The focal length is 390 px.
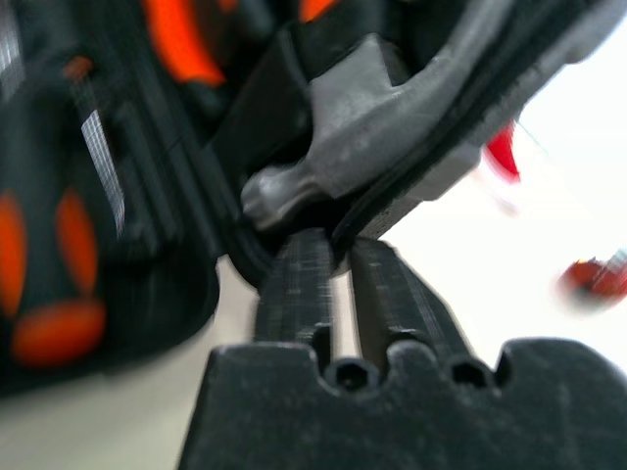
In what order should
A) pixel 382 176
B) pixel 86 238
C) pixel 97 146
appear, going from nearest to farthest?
pixel 382 176
pixel 86 238
pixel 97 146

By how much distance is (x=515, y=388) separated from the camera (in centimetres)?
5.5

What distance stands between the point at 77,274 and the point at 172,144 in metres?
0.064

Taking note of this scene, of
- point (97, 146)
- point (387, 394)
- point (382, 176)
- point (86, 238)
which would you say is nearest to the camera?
point (387, 394)

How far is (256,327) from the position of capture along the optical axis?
68 mm

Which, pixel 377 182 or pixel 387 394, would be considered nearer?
pixel 387 394

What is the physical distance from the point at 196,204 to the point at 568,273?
15.43 inches

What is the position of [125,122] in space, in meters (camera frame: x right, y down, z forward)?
(-0.077, -0.046, 0.161)

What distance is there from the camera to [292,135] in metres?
0.118

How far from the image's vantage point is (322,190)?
4.36 inches

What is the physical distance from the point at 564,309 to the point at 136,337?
1.361ft

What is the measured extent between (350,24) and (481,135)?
47mm

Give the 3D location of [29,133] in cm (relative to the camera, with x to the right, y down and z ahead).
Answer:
(-9.9, -3.5, 13.5)

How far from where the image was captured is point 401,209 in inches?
4.19

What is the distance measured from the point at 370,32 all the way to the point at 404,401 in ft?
0.303

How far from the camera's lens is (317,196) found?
115 mm

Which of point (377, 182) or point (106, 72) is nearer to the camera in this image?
point (377, 182)

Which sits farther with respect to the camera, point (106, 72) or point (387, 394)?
point (106, 72)

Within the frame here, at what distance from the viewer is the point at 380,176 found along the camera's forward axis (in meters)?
0.100

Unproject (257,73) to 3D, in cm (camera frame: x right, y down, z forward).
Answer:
(-1.8, -5.4, 13.1)

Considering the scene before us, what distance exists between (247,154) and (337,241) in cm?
5.0

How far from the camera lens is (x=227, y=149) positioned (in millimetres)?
146

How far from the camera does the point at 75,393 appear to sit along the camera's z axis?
0.115 meters
